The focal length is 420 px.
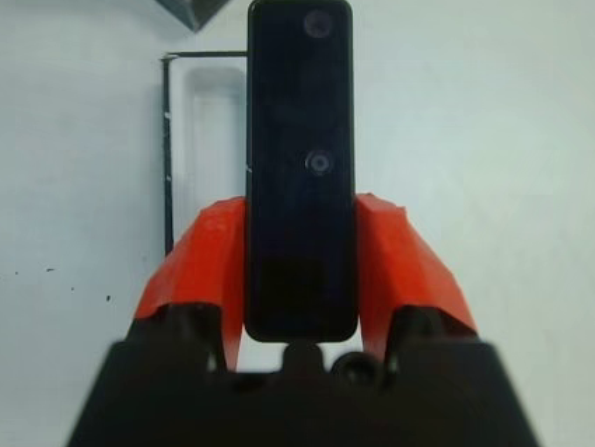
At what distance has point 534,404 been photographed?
202mm

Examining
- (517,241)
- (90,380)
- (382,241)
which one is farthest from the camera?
(517,241)

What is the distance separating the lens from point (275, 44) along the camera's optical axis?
0.11m

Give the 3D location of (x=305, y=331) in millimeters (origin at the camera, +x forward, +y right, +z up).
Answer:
(106, 2, -28)

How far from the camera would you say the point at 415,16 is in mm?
240

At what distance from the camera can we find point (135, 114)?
8.65 inches

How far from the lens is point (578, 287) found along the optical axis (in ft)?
0.70

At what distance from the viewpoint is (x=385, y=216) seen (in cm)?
10.0

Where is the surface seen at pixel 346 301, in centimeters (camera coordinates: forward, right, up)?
(10.6, 1.3, -2.0)

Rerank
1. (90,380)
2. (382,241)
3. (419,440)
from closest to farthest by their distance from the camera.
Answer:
(419,440)
(382,241)
(90,380)

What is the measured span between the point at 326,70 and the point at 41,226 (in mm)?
169

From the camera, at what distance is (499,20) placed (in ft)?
0.80

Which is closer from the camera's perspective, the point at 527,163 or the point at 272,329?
the point at 272,329

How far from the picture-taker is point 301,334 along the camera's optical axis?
10.6 cm

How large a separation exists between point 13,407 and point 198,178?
0.14m

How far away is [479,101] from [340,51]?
15.2 cm

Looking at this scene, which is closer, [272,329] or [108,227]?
[272,329]

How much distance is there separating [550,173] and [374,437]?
0.738 feet

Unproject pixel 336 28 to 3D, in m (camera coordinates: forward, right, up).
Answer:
(0.111, 0.010, 0.050)

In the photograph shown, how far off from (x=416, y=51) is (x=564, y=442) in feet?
0.71

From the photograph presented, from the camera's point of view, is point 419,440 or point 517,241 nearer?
point 419,440

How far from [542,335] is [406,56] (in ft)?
0.54

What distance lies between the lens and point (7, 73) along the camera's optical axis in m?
0.22
